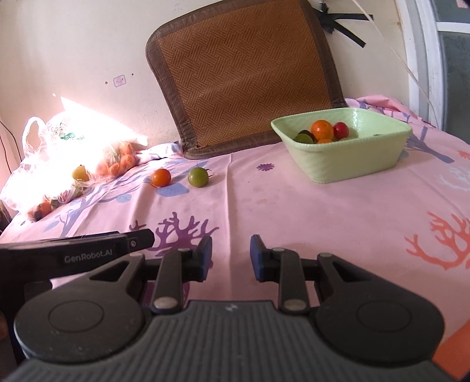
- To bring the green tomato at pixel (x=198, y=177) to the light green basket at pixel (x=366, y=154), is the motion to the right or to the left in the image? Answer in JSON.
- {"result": "right"}
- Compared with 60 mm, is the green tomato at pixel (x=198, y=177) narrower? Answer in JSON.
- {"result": true}
